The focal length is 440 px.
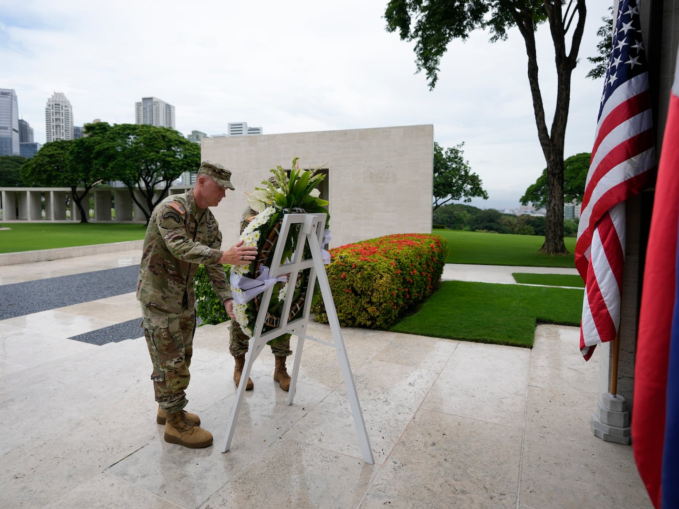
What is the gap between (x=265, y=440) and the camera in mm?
3306

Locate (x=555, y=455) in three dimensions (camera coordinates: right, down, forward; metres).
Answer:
(1.56, 1.45, 3.19)

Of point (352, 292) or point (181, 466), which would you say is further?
point (352, 292)

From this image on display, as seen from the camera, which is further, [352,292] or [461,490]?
[352,292]

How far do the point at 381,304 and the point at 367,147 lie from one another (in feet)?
40.9

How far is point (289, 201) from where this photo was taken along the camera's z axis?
324cm

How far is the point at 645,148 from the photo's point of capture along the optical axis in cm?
314

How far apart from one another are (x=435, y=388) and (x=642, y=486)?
5.98 ft

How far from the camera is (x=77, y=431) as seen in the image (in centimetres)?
338

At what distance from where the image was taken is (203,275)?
21.1ft

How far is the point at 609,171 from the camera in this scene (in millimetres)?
3234

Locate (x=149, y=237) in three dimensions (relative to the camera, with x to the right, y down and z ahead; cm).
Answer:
(-140, -13, 319)

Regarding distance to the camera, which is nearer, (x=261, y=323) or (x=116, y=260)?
(x=261, y=323)

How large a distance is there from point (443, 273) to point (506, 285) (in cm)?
290

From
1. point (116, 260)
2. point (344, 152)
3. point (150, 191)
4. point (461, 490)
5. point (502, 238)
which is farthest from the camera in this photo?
point (150, 191)

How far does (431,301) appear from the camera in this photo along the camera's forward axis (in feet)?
27.9

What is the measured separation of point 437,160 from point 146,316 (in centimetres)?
4094

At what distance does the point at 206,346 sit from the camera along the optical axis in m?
5.49

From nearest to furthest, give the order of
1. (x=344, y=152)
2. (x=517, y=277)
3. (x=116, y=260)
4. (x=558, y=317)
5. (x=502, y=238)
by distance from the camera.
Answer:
(x=558, y=317), (x=517, y=277), (x=116, y=260), (x=344, y=152), (x=502, y=238)

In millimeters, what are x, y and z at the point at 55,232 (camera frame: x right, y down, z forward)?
(-18722, -1478, 28266)

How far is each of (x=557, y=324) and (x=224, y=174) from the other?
603 centimetres

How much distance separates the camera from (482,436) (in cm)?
345

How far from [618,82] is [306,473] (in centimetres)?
354
